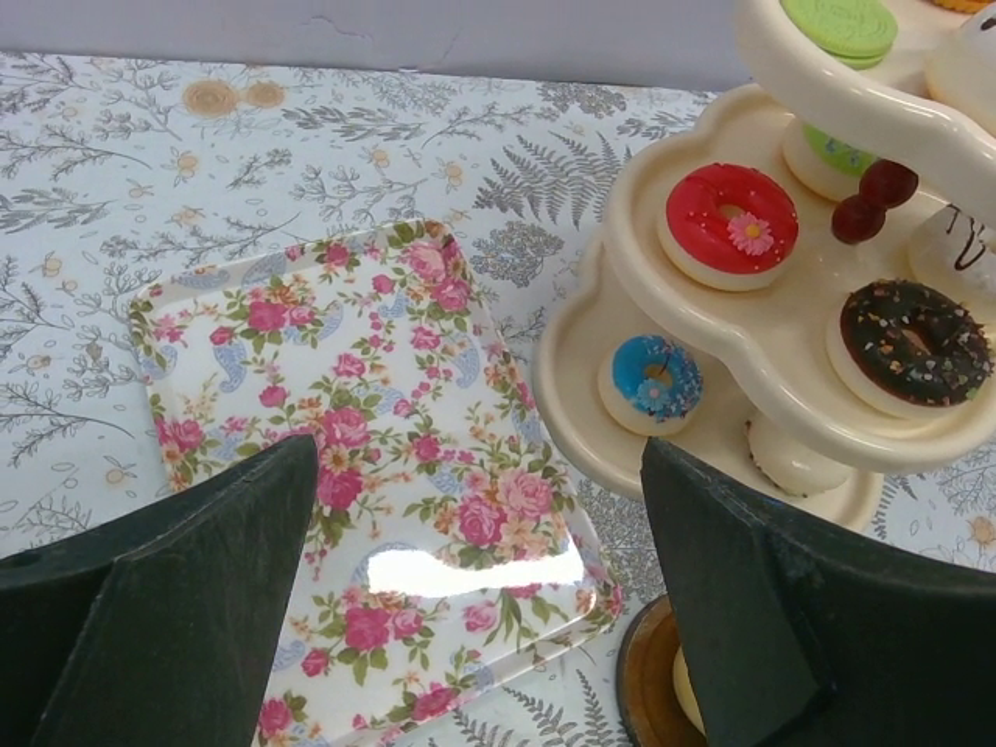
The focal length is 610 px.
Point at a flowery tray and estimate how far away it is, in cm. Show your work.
Position in the image: (452, 571)
Edge pixels: (300, 245), (451, 707)
Size in pixels = √((451 − 300)² + (707 − 245)²) = 486 px
Actual size ≈ 29.6 cm
Depth = focal length × actual size / size in pixels = 610 × 29.6 / 486 = 37.2 cm
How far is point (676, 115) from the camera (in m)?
0.550
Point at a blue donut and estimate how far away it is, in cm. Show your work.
Position in the image: (665, 403)
Edge pixels: (624, 343), (690, 409)
Size in pixels = √((690 − 624)² + (409 − 343)²) = 93 px
Actual size ≈ 6.0 cm
Depth = focal length × actual size / size in pixels = 610 × 6.0 / 93 = 39.4 cm
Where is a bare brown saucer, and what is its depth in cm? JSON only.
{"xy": [655, 722], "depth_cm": 32.7}
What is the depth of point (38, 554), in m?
0.077
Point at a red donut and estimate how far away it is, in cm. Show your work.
Position in the image: (752, 241)
Edge pixels: (674, 189), (792, 248)
Size in pixels = √((792 − 674)² + (248 − 189)²) = 132 px
Actual size ≈ 6.2 cm
Depth = focal length × actual size / size in pixels = 610 × 6.2 / 132 = 28.7 cm
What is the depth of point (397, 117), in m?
0.491
